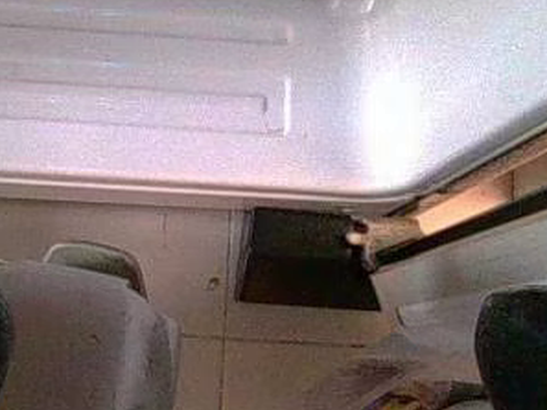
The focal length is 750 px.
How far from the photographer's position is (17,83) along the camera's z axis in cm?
40.7

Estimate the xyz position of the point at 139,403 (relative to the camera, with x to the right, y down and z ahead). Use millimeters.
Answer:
(-24, 36, 130)

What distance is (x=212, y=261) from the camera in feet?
1.700

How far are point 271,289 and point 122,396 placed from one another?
0.379m

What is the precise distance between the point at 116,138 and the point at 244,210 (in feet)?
0.417

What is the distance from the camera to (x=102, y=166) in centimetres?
41.4

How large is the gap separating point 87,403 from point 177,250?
1.300 ft

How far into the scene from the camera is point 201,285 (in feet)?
1.698

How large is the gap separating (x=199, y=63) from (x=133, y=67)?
38mm

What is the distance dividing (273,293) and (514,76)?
24.2cm

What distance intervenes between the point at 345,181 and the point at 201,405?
20.2cm

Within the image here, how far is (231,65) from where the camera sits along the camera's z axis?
1.392 feet

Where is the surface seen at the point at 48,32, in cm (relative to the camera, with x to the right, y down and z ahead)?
(-12.7, -9.8, 41.1)

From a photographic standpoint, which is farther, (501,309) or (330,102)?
(330,102)

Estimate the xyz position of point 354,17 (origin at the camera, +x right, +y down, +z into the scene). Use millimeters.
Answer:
(45, -107, 436)

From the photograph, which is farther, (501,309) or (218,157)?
(218,157)

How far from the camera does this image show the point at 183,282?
20.25 inches

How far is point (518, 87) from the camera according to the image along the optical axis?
0.310 metres

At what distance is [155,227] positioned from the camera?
50.9 cm

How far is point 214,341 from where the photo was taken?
522 millimetres
